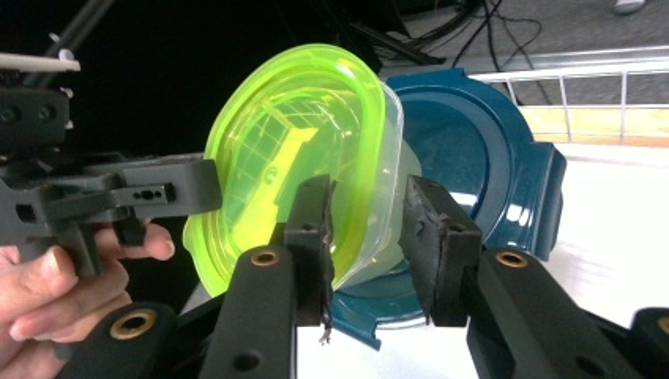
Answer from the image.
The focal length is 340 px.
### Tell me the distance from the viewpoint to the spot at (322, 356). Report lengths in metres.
0.450 metres

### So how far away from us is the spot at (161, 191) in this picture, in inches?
6.3 inches

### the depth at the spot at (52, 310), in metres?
0.174 metres

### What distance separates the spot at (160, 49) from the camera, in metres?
1.023 metres

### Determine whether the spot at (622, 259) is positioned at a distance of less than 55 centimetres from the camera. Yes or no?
yes

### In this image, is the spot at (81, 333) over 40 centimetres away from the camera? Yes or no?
no

